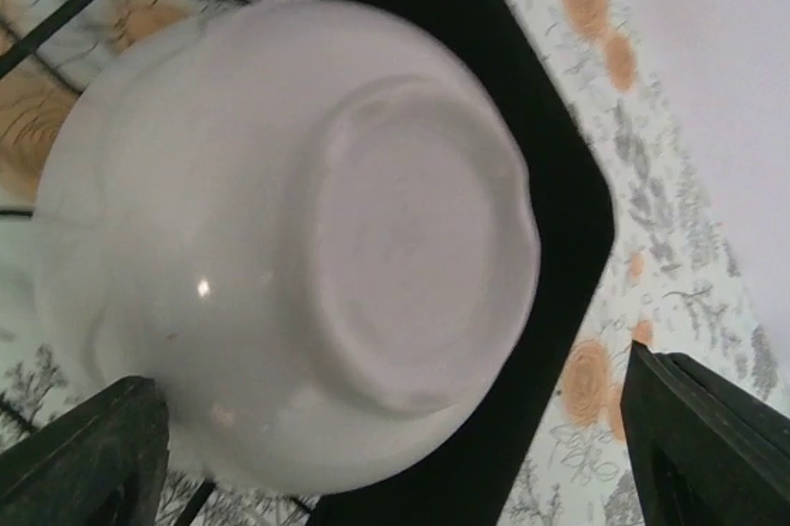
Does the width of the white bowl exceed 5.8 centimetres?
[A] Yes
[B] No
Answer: A
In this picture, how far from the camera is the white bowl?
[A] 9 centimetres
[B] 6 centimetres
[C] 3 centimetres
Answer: A
